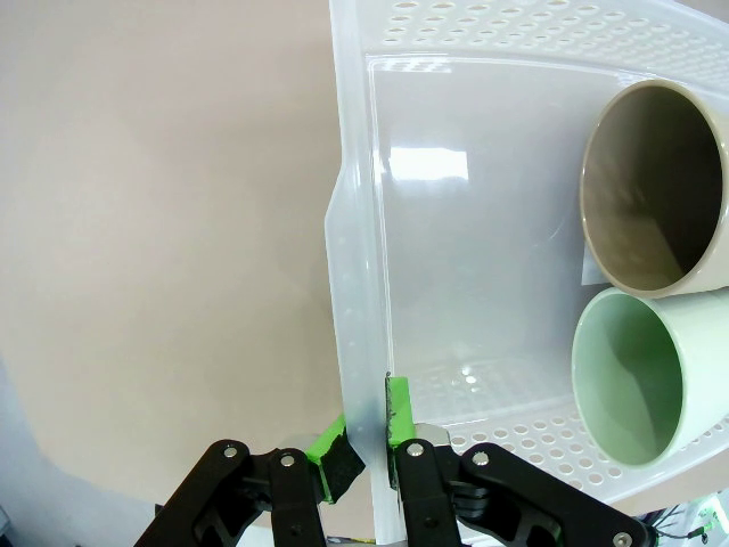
> how far between point (x=218, y=367) and point (x=287, y=423)
Give it in centimeters. Reply in plain English.
The distance separating point (x=218, y=367) and point (x=287, y=423) is roughly 6.2 centimeters.
> Range to point (x=422, y=217) (centimeters)? Reply in plain English.
The picture puts point (x=422, y=217) at a depth of 21.7 centimeters.
> Quick check: how far is point (x=346, y=254) from point (x=582, y=394) (centimeters)? Reply in plain English.
Taking depth into account, point (x=346, y=254) and point (x=582, y=394) are 15.3 centimeters apart.
> What distance is point (x=582, y=394) from the camera at (centimeters)? Reply in plain English.
Seen from the camera, point (x=582, y=394) lies at a depth of 18.6 centimeters.
